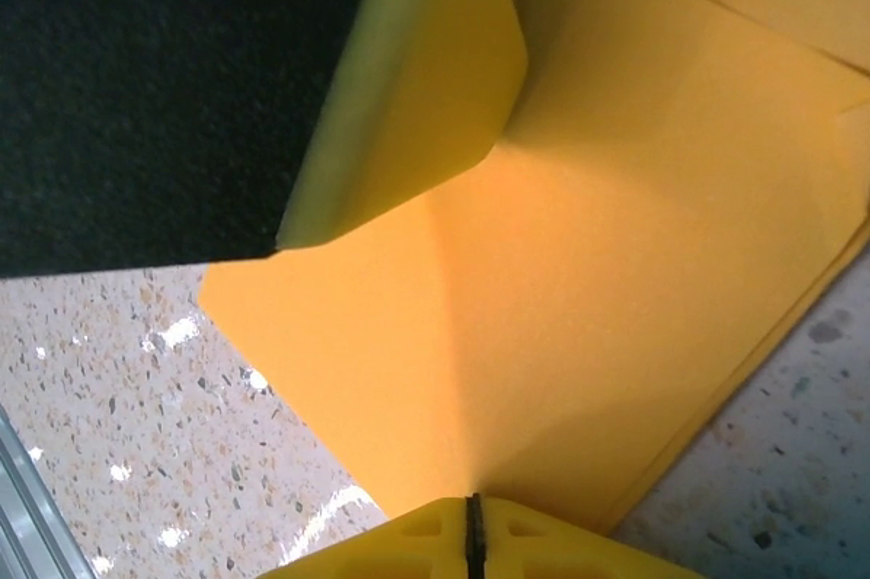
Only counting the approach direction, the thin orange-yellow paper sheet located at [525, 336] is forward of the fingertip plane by 0.008 m.
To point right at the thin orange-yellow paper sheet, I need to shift 0.007 m to the right and 0.031 m up.
